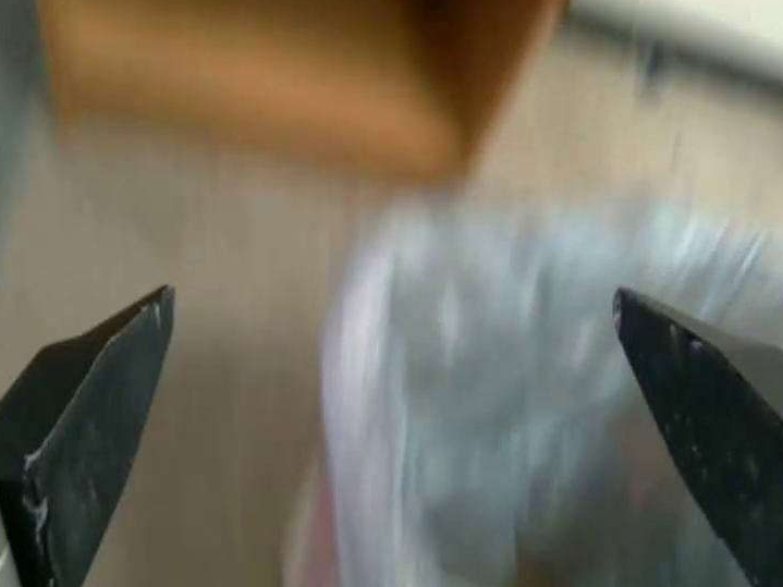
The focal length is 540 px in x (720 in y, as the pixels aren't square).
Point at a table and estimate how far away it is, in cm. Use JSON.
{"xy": [255, 43], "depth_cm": 52.7}
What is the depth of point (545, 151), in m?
0.693
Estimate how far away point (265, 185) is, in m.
0.547
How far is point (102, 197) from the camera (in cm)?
49.3
